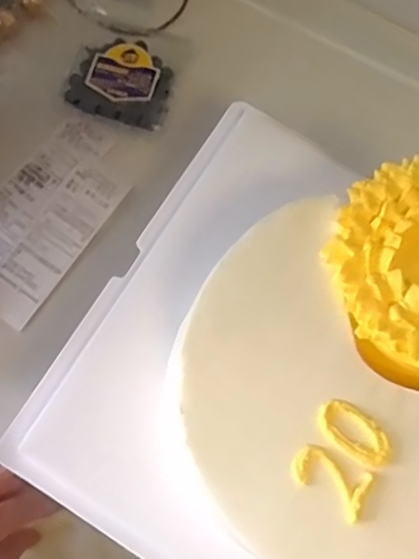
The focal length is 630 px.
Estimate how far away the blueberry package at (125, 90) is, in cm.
61.9
